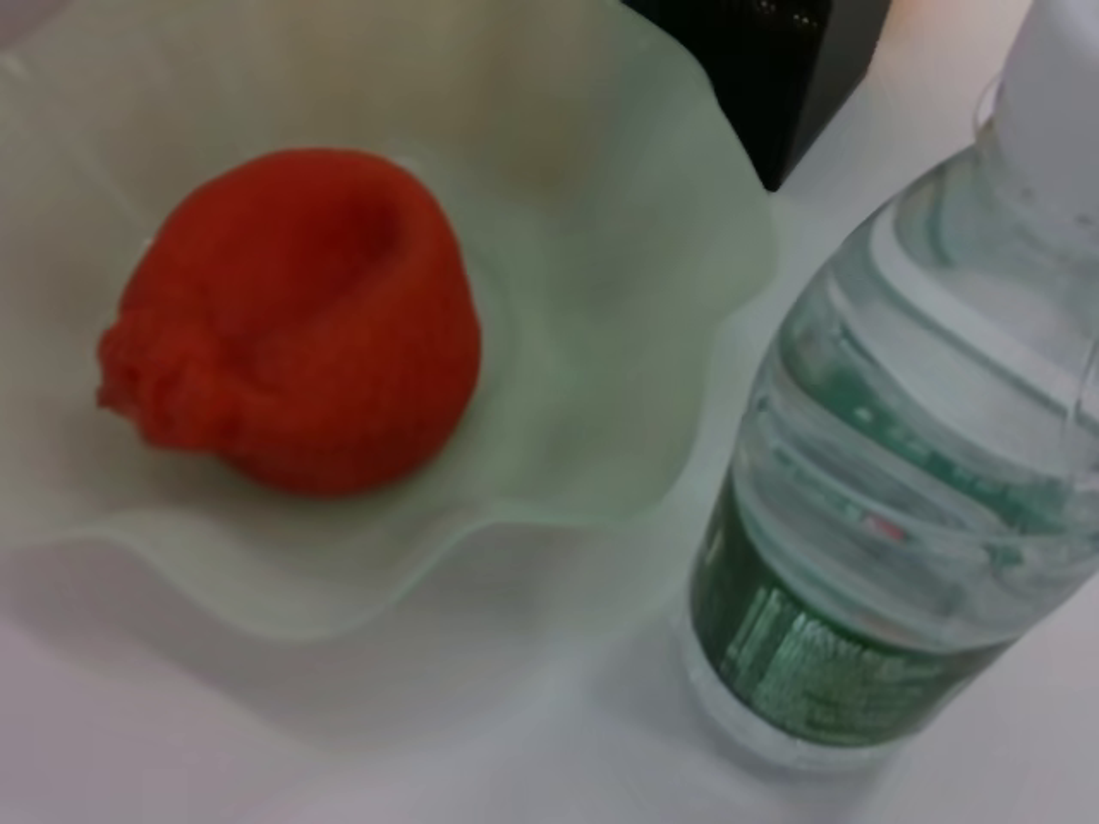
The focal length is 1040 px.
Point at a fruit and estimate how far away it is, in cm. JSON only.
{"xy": [291, 327], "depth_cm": 24.1}
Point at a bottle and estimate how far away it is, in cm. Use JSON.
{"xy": [895, 515], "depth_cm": 15.2}
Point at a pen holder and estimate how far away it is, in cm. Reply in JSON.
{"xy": [775, 71], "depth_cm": 30.4}
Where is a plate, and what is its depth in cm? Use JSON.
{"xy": [567, 344], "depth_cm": 30.5}
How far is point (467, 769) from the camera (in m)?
0.239
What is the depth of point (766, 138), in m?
0.324
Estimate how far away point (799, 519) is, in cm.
16.7
